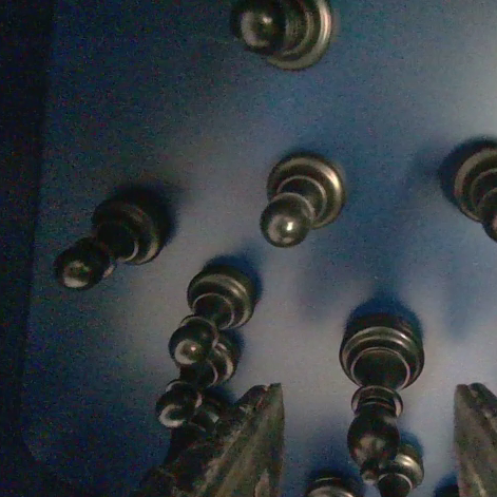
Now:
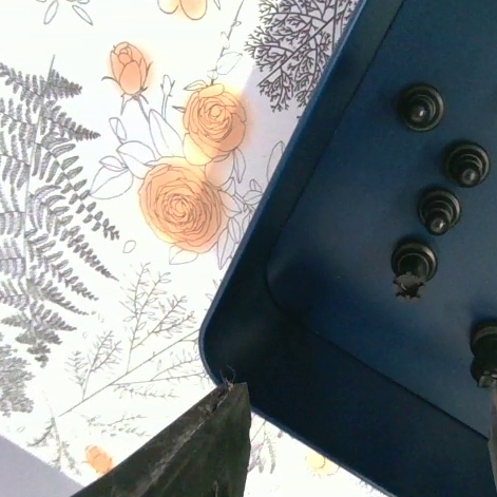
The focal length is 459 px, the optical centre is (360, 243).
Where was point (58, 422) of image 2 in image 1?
out of view
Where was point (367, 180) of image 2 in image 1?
[103, 325]
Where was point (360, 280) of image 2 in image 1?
[144, 441]
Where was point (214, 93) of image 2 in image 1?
out of view
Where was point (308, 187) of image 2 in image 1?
[29, 340]
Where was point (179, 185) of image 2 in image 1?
out of view
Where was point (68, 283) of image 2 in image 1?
out of view
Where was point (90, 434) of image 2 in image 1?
out of view
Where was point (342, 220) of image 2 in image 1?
[91, 375]
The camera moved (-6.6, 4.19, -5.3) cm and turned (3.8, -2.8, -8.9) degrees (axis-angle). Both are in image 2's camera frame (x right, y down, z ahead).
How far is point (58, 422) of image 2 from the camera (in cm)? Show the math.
Same point in image 1: out of view, so can't triangulate
Estimated depth ≈ 25.9 cm
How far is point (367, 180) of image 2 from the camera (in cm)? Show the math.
Same point in image 1: (103, 325)
Lens distortion: small
Without the rotation = (103, 325) rotated by (-3.8, 2.8, 8.9) degrees = (117, 315)
Shift in x = 117 − 367 = -250 px
Pixels from centre = 117 − 360 = -243 px
Depth = (focal length × move right − pixels from centre × move ahead) / shift = (459 × (-6.6) − (-243) × (-5.3)) / (-250) = (-3029.4 − 1287.9) / (-250) = -4317.3 / (-250) = 17.3 cm
